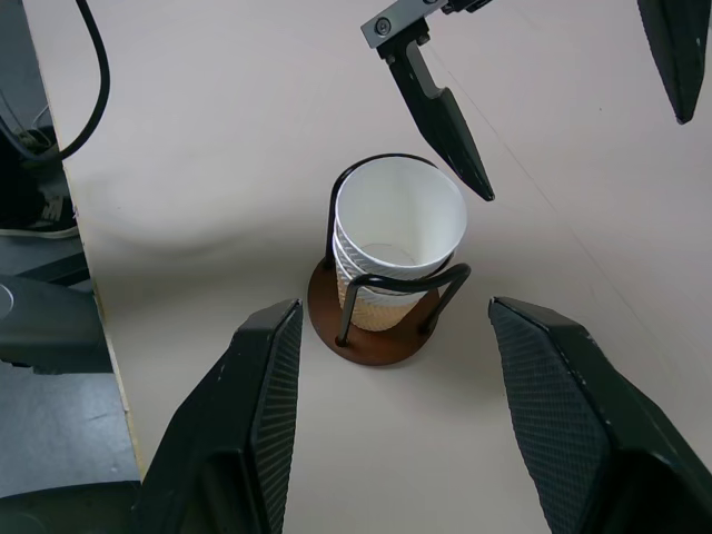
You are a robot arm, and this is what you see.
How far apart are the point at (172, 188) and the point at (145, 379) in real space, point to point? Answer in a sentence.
They're about 17 cm apart.
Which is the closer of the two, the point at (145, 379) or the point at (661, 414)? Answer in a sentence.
The point at (661, 414) is nearer.
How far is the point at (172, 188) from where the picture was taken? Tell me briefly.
Depth: 39 cm.
